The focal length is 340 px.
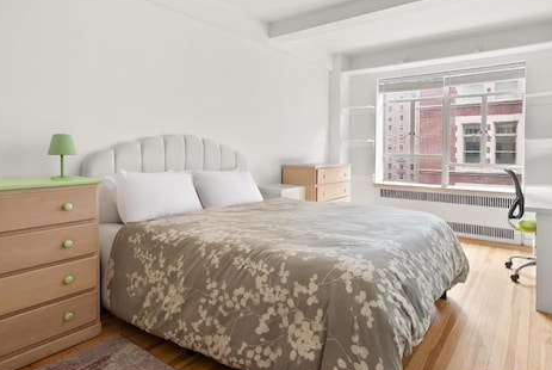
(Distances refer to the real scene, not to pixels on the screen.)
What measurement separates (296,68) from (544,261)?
141 inches

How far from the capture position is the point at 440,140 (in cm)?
475

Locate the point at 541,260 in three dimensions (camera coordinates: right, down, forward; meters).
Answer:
(1.88, 0.53, 2.23)

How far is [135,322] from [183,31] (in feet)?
8.21

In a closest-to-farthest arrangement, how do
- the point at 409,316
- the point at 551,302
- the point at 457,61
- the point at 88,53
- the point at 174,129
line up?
1. the point at 409,316
2. the point at 551,302
3. the point at 88,53
4. the point at 174,129
5. the point at 457,61

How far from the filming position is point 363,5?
10.3ft

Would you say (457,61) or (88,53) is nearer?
(88,53)

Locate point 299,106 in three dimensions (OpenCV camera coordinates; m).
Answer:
(0.35, -1.11, 4.71)

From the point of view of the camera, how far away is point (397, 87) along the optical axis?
16.2ft

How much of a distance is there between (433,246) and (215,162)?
7.42ft

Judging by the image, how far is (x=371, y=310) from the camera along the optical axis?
1.32 meters

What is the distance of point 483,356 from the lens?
181 cm

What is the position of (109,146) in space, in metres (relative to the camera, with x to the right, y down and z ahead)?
(-1.30, -0.32, 2.86)

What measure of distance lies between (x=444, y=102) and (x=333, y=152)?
1.79 metres

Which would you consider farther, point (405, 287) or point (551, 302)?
point (551, 302)

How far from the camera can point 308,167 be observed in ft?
13.7

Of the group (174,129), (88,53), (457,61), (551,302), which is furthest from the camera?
(457,61)

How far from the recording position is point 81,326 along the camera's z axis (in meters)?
2.20

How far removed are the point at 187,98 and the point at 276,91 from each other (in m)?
1.33

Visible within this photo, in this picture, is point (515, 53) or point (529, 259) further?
point (515, 53)

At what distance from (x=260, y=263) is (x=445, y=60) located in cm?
398

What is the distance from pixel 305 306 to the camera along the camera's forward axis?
147 centimetres

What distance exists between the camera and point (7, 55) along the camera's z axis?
7.71ft
